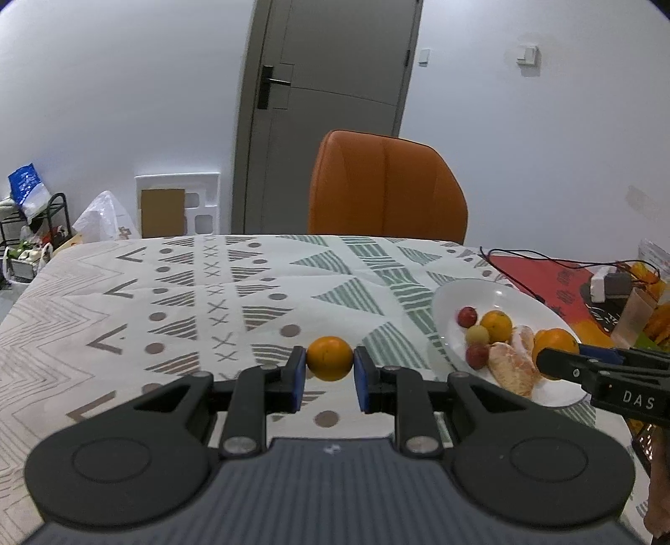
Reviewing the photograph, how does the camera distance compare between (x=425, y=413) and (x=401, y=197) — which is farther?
(x=401, y=197)

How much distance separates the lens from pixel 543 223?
82.4 centimetres

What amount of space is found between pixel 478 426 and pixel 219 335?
241 mm

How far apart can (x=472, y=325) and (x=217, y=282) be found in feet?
0.949

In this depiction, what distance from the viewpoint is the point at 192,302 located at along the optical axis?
0.962ft

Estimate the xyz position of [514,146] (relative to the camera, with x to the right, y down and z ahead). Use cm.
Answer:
(64.7, -47.3, 89.2)

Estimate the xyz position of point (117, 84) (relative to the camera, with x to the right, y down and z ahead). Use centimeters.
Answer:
(-104.0, -95.1, 101.5)

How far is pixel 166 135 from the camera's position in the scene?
1255 mm

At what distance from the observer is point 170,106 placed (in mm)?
1185

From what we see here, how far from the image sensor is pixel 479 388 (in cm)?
8.4

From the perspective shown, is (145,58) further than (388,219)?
Yes

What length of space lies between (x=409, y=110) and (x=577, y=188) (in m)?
1.082

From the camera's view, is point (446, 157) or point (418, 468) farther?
point (446, 157)

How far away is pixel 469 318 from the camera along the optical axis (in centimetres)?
31.9

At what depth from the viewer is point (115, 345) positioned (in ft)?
0.729

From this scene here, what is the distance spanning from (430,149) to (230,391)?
0.871 metres

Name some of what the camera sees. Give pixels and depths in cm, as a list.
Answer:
- patterned tablecloth [168,301]: 29.0 cm
- small orange [330,358]: 13.7 cm

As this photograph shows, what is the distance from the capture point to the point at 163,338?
0.242m
